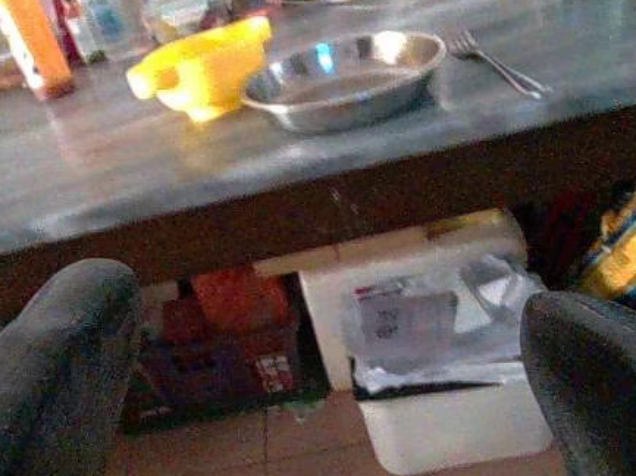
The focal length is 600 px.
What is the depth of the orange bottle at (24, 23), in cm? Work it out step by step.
Real size ~ 4.9 cm
Edge pixels: (4, 33), (44, 14)
Apparent size = sqrt((44 - 4)**2 + (33 - 14)**2) = 44 px
Distance from the camera = focal length * real size / apparent size = 600 * 4.9 / 44 = 66.8 cm
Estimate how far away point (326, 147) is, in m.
0.411
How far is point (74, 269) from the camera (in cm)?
9.2
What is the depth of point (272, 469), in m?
1.052
